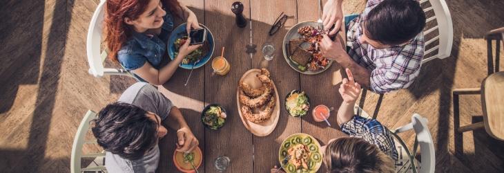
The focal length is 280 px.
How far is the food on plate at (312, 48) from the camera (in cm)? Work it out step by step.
Endpoints: (305, 26), (305, 71)
Physical size ≈ 29.9 cm
Size in the image = 71 − 26 = 45 px
Distance = focal length × physical size / size in the image = 280 × 29.9 / 45 = 186.0 cm
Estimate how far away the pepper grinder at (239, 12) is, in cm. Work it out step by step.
Endpoints: (236, 1), (241, 27)
Physical size ≈ 17.0 cm
Size in the image = √((241 − 236)² + (27 − 1)²) = 26 px
Distance = focal length × physical size / size in the image = 280 × 17.0 / 26 = 183.1 cm
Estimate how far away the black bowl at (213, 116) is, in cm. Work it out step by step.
Endpoints: (213, 103), (214, 129)
Physical size ≈ 16.7 cm
Size in the image = √((214 − 213)² + (129 − 103)²) = 26 px
Distance = focal length × physical size / size in the image = 280 × 16.7 / 26 = 179.8 cm
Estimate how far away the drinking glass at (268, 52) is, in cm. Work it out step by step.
Endpoints: (268, 42), (268, 60)
Physical size ≈ 12.0 cm
Size in the image = 60 − 42 = 18 px
Distance = focal length × physical size / size in the image = 280 × 12.0 / 18 = 186.7 cm
